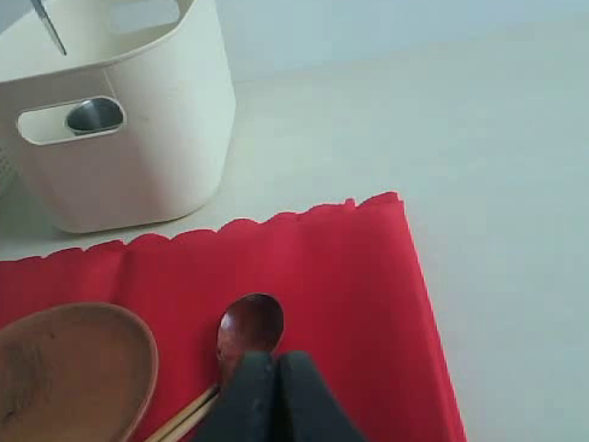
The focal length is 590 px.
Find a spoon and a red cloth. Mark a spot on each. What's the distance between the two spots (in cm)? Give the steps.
Spoon: pixel (251, 326), depth: about 35.7 cm
Red cloth: pixel (339, 265), depth: about 38.9 cm
Offset in the image plane: about 6.7 cm
Depth offset = 38.9 - 35.7 = 3.2 cm
Straight-line distance = sqrt(offset in the image plane^2 + depth offset^2) = sqrt(6.7^2 + 3.2^2) = 7.4 cm
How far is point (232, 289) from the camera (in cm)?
39.6
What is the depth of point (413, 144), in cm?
50.1
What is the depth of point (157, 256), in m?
0.442
